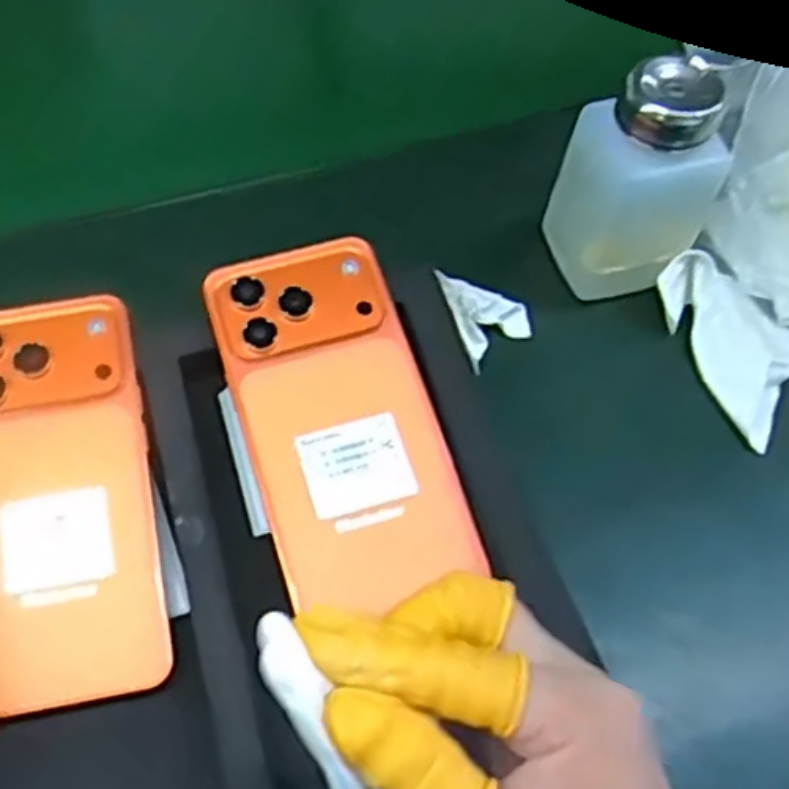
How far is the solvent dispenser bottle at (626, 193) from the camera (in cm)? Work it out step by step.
Edges: (689, 61), (583, 301)
Actual size across the line of sight ≈ 11.5 cm
Apparent size = √((689 - 583)² + (301 - 61)²) = 262 px
Focal length ≈ 890 px
Distance from the camera = focal length × actual size / apparent size = 890 × 11.5 / 262 = 39.1 cm
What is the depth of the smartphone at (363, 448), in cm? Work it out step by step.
Edges: (277, 255), (396, 604)
Actual size across the line of sight ≈ 14.9 cm
Apparent size = √((396 - 277)² + (604 - 255)²) = 369 px
Distance from the camera = focal length × actual size / apparent size = 890 × 14.9 / 369 = 35.9 cm
